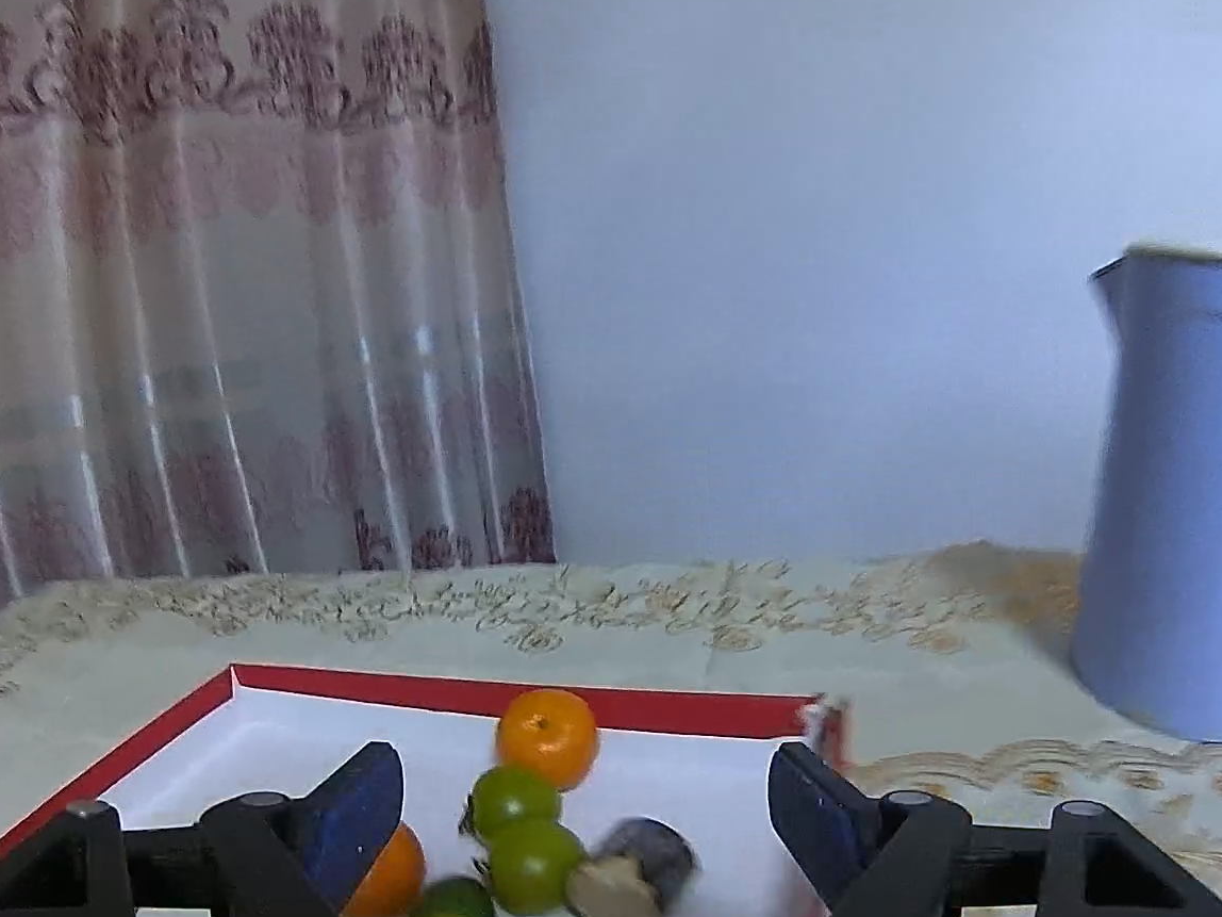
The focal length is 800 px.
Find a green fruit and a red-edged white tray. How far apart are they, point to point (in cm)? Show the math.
Green fruit: at (508, 791), depth ≈ 29.2 cm
Red-edged white tray: at (679, 758), depth ≈ 33.6 cm
Difference across the image ≈ 7.0 cm
Depth difference = 33.6 − 29.2 = 4.4 cm
Total distance = √(difference across the image² + depth difference²) = √(7.0² + 4.4²) = 8.3 cm
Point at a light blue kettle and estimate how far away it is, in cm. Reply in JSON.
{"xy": [1218, 575], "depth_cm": 27.8}
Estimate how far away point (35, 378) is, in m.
0.745
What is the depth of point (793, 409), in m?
1.037
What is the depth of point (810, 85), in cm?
85.1
